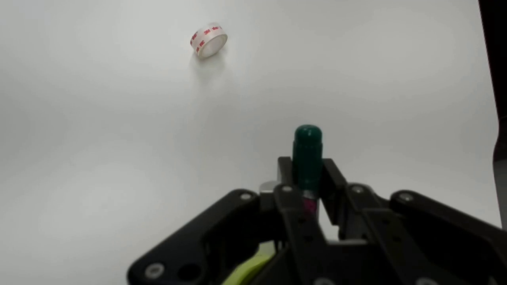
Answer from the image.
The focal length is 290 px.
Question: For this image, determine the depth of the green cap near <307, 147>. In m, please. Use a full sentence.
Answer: The depth of the green cap near <307, 147> is 0.161 m.

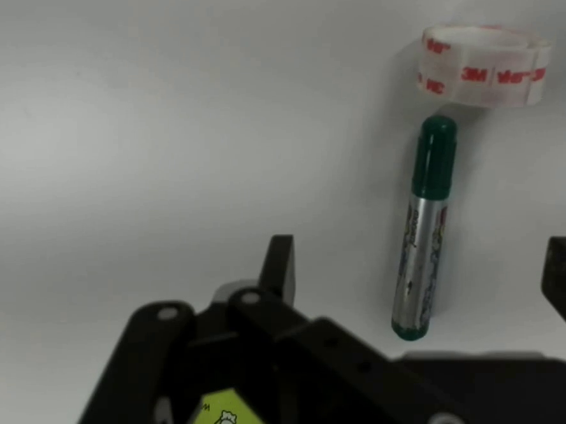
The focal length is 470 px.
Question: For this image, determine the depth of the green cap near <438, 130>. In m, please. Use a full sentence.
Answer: The depth of the green cap near <438, 130> is 0.192 m.

